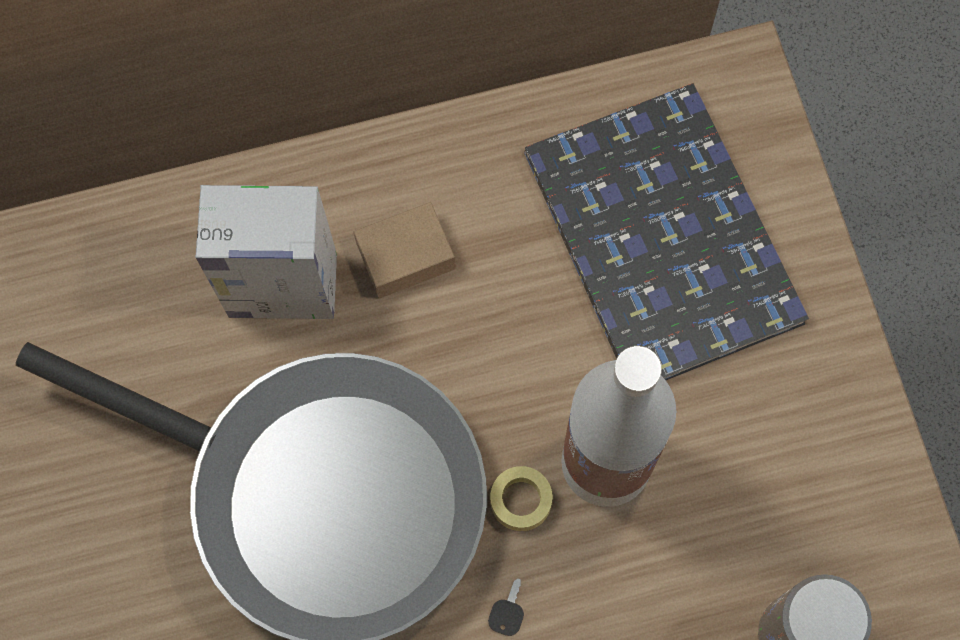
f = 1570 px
Operator: What depth does the camera see the bottle at (x=618, y=428) at?
Robot: About 1.11 m.
Operator: How far off is the key at (x=507, y=613) from whoever took this picture?
Robot: The key at (x=507, y=613) sits about 1.28 m away.
Operator: Can you tell how far the box at (x=267, y=251) is from the camera?
Robot: Looks like 1.21 m.
